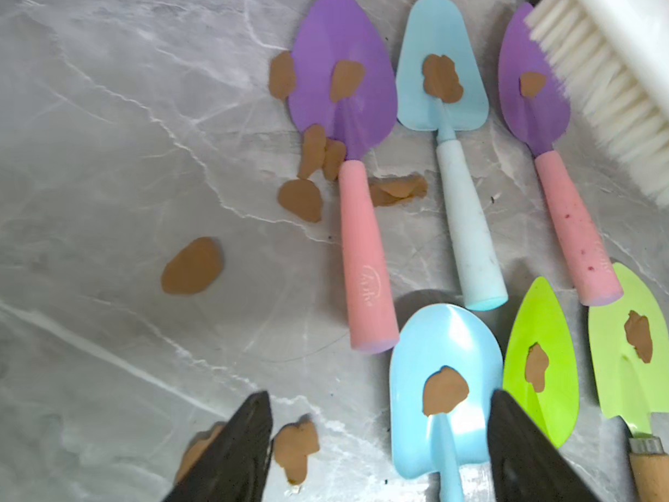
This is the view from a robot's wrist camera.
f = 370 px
[request] How much do the fingers need to go left or right to get in line with the light-blue trowel near (423, 337)?
a: left 2.6 centimetres
b: right 2.6 centimetres
[reply] b
[request] how far is the hand from the white brush near (650, 71) at the finger tips
a: 53.1 centimetres
b: 25.1 centimetres
c: 11.9 centimetres
d: 5.6 centimetres
[reply] c
[request] How far forward, along the gripper's axis, is the brown soil blob near (442, 78) from the tips of the jaws?
a: 10.7 centimetres
b: 21.1 centimetres
[reply] b
[request] How far left/right must the TCP travel to sit in line with the brown soil blob near (442, 78)?
a: left 4.6 centimetres
b: right 4.6 centimetres
[reply] b
[request] How far must the end effector move forward until its tips are level with the light-blue trowel near (423, 337)?
a: 2.3 centimetres
b: 4.7 centimetres
c: 9.6 centimetres
[reply] c
